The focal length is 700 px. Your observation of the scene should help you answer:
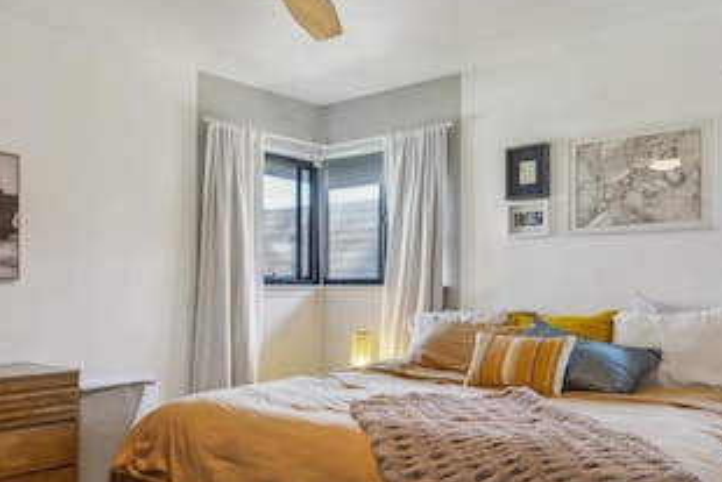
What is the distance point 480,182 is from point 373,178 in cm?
96

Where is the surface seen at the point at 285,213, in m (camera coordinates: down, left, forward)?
(-0.21, 0.59, 5.29)

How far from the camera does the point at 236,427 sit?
97.4 inches

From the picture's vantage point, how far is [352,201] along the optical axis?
5.35 meters

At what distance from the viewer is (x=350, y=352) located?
511 cm

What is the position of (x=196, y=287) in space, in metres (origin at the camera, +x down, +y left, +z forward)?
(0.30, 1.07, 4.42)

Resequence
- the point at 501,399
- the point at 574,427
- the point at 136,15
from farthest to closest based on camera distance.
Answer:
1. the point at 136,15
2. the point at 501,399
3. the point at 574,427

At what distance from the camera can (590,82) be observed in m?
4.20

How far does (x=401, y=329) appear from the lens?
4.66 m

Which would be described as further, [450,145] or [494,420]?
[450,145]

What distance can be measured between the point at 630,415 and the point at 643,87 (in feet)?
6.76

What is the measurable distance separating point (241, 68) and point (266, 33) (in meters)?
0.67

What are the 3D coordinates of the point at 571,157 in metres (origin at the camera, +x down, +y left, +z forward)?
(-0.48, -1.20, 4.23)

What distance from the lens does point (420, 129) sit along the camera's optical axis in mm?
4791

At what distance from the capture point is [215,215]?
4.43 meters

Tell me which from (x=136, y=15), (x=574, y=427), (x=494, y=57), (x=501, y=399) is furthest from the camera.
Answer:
(x=494, y=57)

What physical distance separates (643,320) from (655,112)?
1163 mm

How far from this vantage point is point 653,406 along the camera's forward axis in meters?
2.87

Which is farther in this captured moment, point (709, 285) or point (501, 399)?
point (709, 285)

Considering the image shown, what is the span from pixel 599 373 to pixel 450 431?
1250mm

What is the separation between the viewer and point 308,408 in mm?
2586

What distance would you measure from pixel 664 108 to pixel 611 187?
48 cm

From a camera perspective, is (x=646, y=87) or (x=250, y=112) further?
(x=250, y=112)
